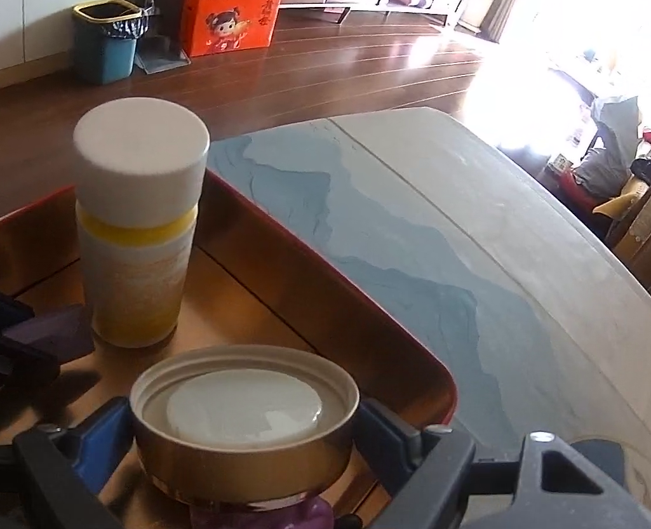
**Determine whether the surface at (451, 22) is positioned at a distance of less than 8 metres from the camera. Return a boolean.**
True

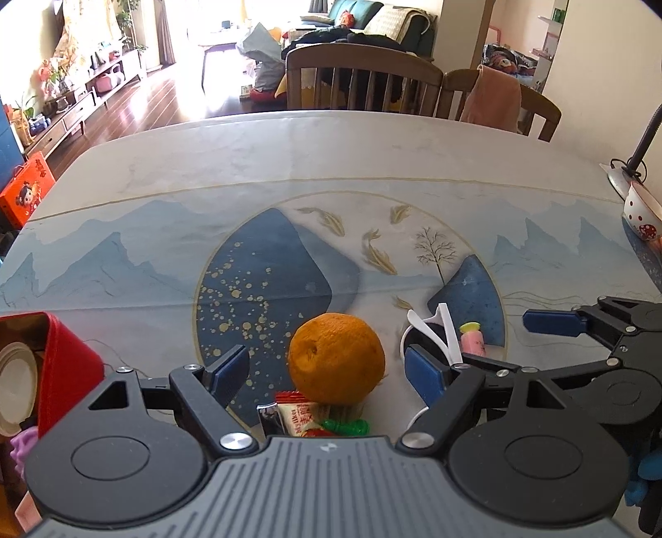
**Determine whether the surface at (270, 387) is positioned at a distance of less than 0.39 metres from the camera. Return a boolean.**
True

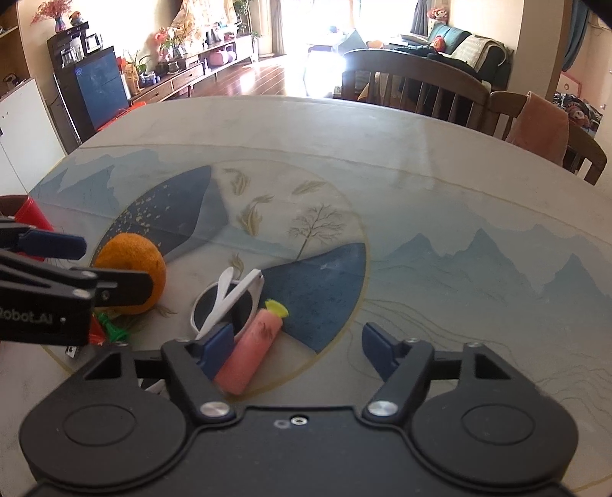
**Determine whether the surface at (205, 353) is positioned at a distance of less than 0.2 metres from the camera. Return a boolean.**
True

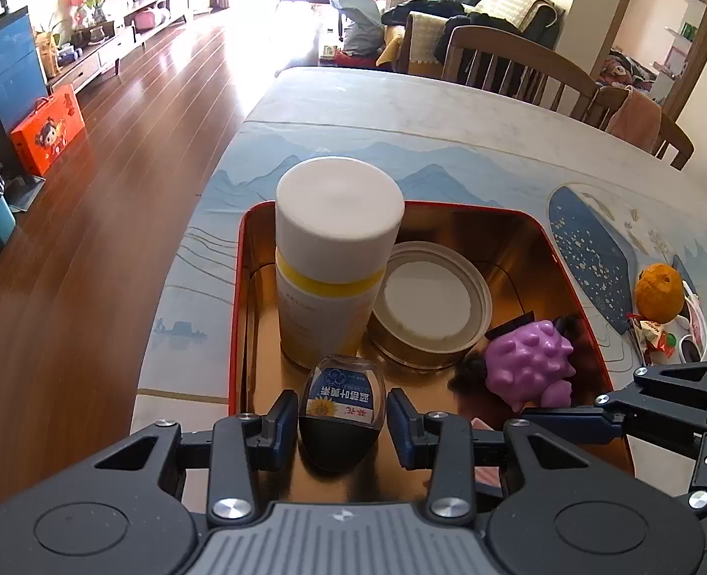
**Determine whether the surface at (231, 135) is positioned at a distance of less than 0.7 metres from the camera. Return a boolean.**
False

